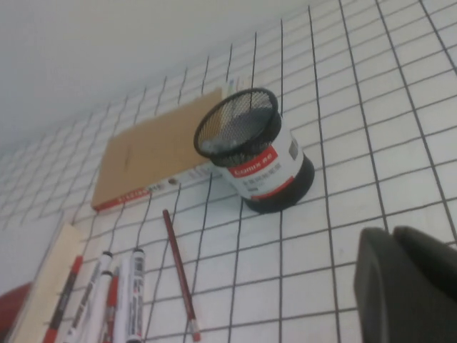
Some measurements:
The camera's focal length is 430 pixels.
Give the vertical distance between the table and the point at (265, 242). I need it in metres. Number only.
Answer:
0.000
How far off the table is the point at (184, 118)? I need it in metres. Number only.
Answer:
0.026
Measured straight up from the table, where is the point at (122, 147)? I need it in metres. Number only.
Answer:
0.028
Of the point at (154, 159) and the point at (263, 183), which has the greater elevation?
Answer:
point at (263, 183)
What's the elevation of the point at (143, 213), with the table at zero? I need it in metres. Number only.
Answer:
0.000
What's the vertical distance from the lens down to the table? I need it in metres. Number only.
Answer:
0.307
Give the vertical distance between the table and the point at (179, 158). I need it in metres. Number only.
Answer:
0.020
